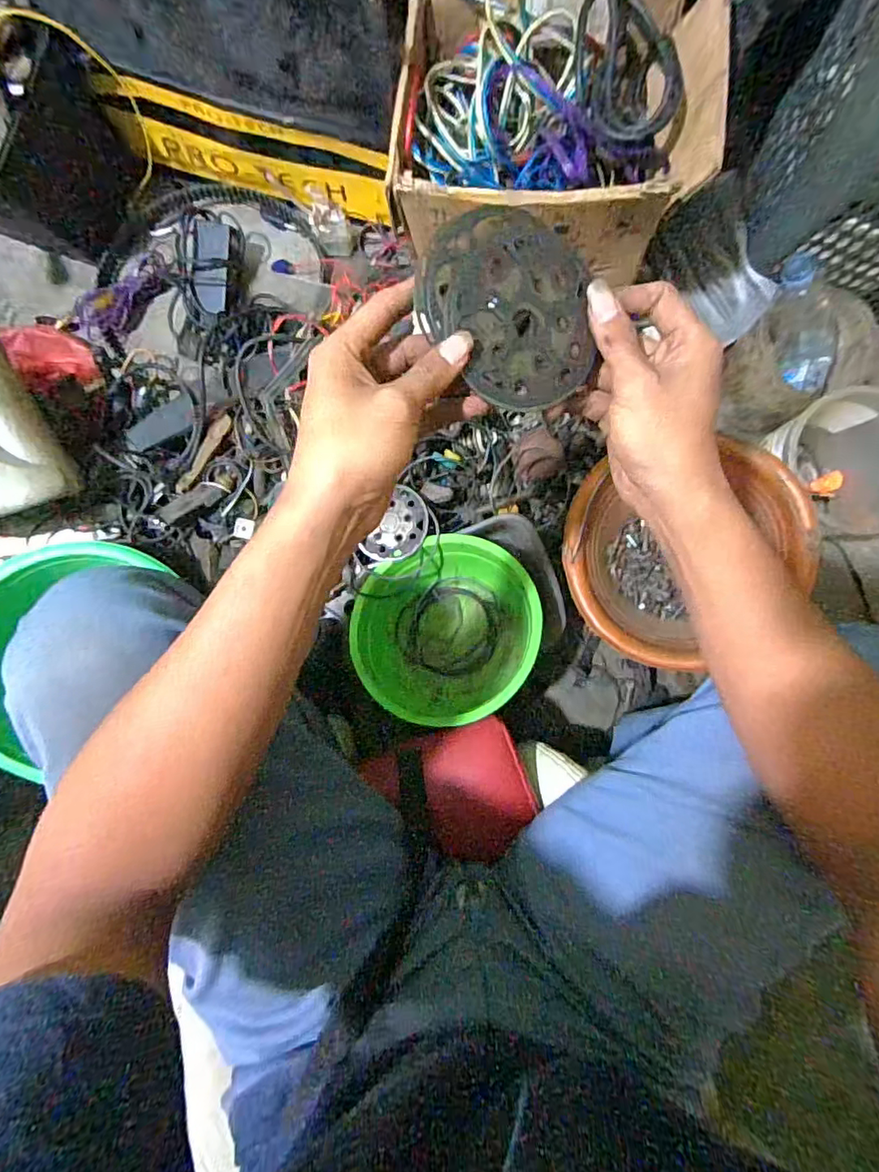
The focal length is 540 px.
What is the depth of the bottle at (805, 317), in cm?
67.1
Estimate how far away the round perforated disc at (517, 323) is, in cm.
31.3
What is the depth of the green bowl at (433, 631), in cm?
68.4
